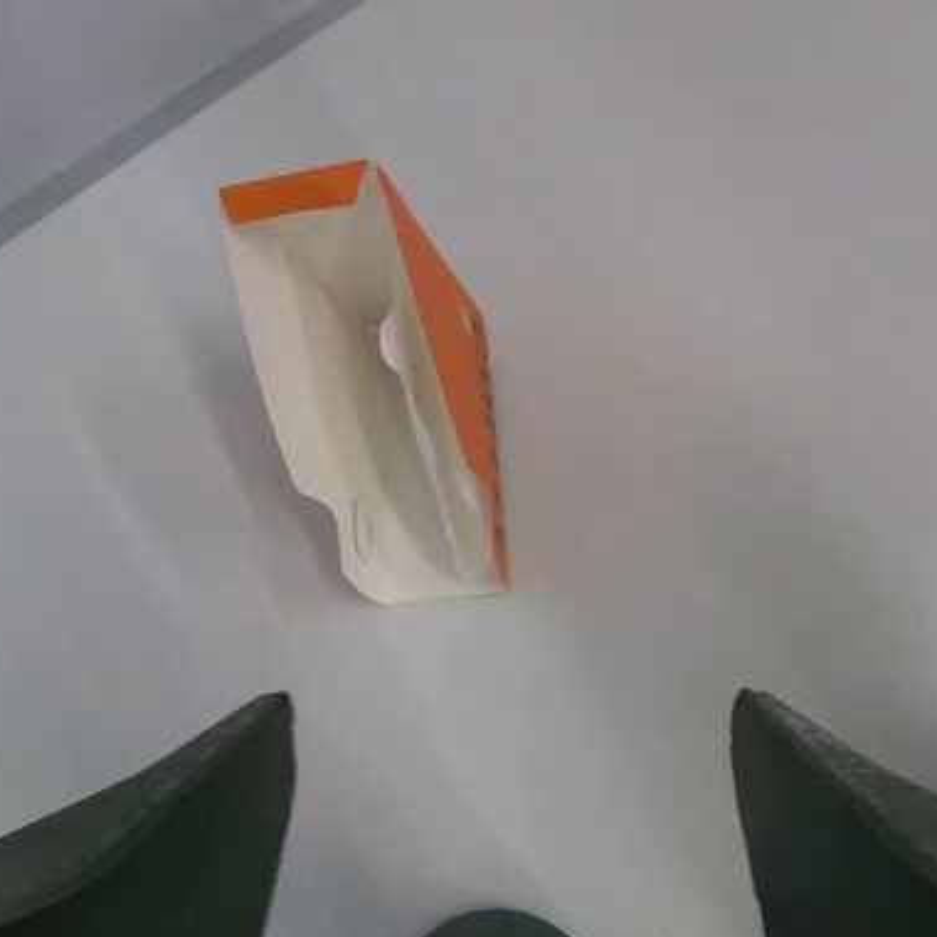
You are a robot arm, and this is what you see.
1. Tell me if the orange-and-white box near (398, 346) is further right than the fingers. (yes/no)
no
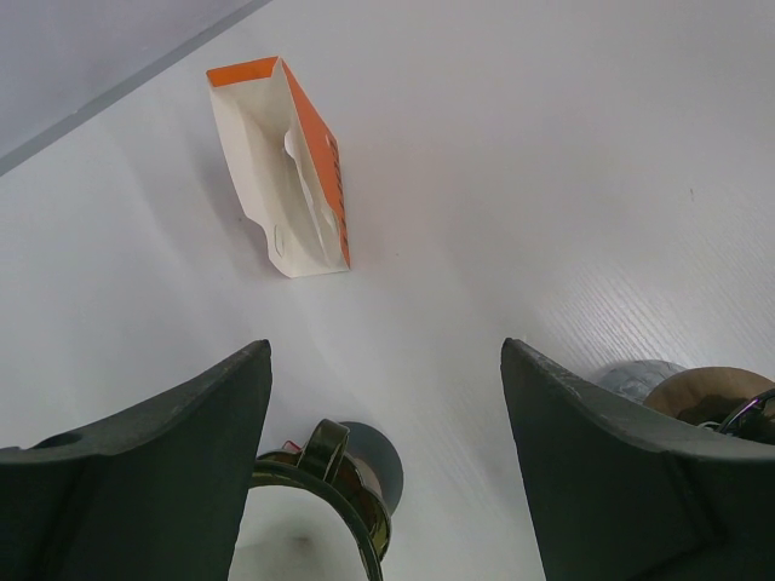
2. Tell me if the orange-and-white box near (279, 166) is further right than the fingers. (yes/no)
no
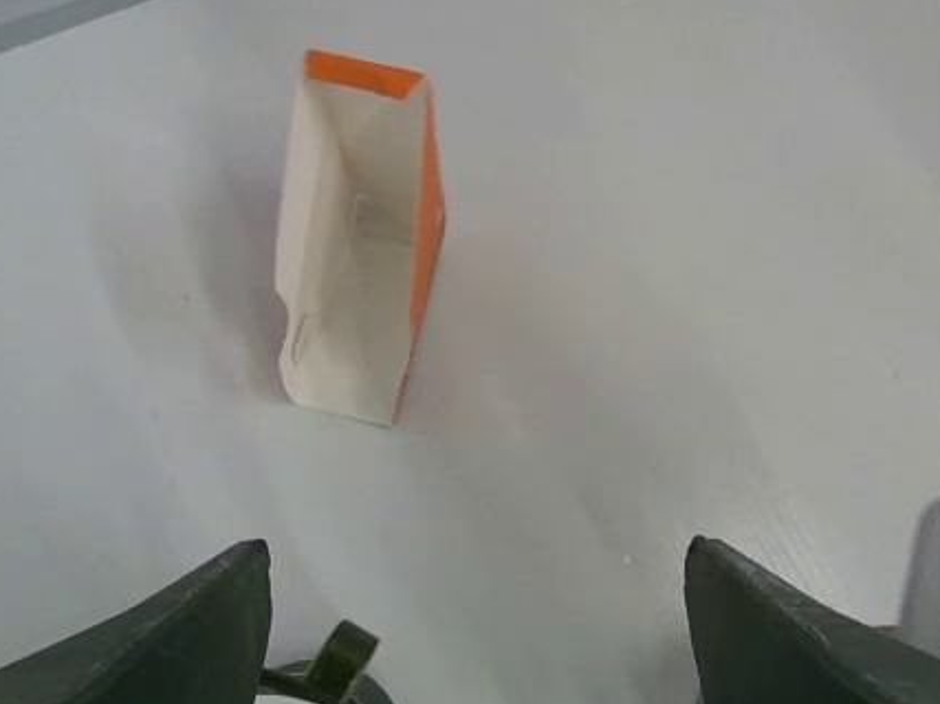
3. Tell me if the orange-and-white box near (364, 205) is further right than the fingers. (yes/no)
no
